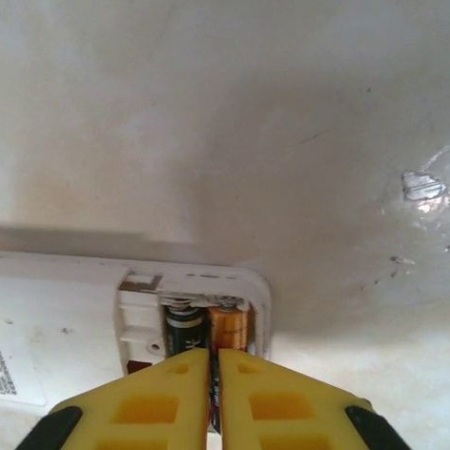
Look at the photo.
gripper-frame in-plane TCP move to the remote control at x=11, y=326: 5.3 centimetres to the left; 0.7 centimetres up
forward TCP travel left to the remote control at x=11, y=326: 0.7 centimetres
